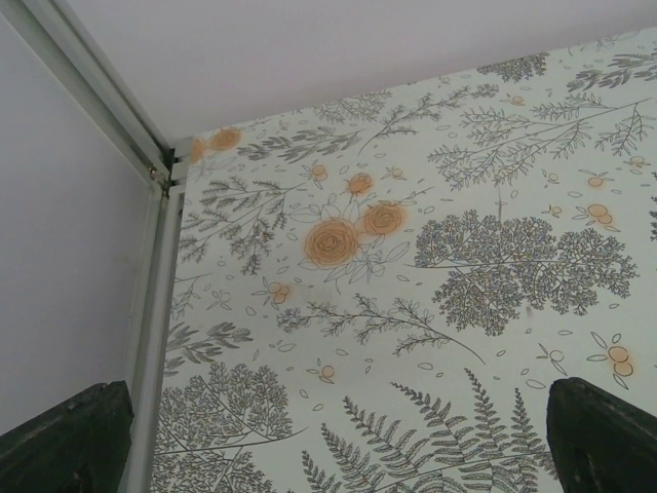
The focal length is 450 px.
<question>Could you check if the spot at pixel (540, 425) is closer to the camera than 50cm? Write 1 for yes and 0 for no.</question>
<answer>1</answer>
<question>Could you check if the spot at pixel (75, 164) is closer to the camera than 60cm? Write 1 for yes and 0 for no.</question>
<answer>1</answer>
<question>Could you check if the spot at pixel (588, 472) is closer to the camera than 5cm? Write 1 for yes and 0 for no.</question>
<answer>0</answer>
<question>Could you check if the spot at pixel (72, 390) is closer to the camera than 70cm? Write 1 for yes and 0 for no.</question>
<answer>1</answer>
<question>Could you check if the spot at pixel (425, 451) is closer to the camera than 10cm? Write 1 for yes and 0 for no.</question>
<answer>0</answer>
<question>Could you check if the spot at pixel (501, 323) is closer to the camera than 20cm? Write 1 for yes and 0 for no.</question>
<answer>0</answer>
